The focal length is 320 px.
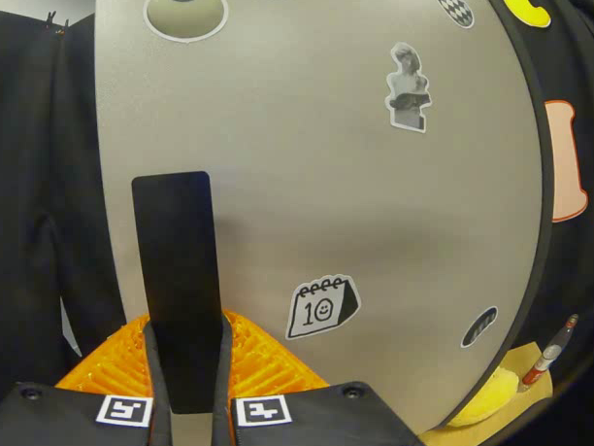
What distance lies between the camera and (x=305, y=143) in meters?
0.178

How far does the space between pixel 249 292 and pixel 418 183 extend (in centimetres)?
13.3

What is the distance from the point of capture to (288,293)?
19.0 centimetres

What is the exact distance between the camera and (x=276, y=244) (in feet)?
0.600

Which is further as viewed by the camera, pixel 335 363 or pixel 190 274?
pixel 335 363

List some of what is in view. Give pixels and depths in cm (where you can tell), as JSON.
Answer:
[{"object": "black handle", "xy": [178, 280]}, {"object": "shoe cabinet door", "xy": [306, 154], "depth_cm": 17.8}]

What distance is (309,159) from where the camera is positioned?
0.588ft

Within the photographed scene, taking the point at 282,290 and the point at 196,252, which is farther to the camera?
the point at 282,290

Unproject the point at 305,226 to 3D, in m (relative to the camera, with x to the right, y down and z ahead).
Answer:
(0.005, 0.003, 0.185)

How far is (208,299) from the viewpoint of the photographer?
0.139 metres

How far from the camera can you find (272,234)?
182 mm

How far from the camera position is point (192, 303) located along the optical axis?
0.136m

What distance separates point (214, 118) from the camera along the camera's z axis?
163mm

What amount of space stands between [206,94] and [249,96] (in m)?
0.025

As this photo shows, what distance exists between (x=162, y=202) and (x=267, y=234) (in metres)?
0.070

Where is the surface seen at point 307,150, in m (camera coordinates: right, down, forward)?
(0.007, -0.047, 0.178)

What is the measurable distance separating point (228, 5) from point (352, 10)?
0.293 ft
